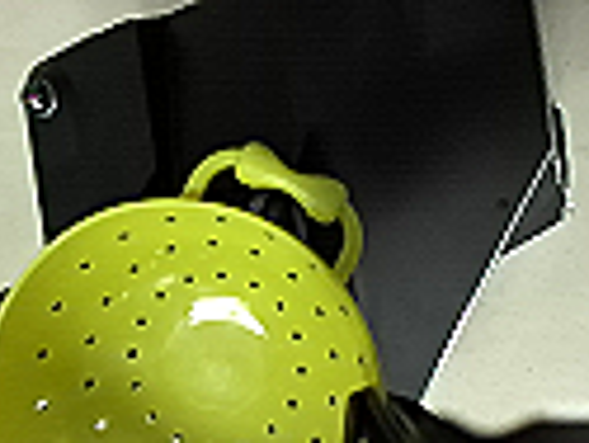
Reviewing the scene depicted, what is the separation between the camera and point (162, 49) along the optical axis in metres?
0.55

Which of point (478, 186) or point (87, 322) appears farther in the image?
point (478, 186)

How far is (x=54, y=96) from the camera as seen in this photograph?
586 mm

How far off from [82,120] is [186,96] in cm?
14.6

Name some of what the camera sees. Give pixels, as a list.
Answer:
- loop handle (294, 186)

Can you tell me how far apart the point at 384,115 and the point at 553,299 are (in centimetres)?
45.5

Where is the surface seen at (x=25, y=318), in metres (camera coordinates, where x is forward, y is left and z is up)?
(0.140, 0.085, -0.031)

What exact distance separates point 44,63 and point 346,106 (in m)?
0.44

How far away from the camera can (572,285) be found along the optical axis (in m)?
0.62

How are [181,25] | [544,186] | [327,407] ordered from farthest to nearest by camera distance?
1. [181,25]
2. [544,186]
3. [327,407]

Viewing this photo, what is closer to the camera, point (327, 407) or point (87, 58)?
point (327, 407)

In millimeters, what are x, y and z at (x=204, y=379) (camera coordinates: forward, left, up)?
(158, 32, -58)

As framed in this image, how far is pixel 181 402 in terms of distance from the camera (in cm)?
15.7

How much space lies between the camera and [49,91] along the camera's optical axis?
0.58 meters

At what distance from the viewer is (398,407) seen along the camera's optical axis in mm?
120

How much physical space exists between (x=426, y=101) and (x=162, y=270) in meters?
0.31

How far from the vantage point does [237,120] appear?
50.8 centimetres

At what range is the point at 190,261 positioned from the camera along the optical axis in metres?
0.15
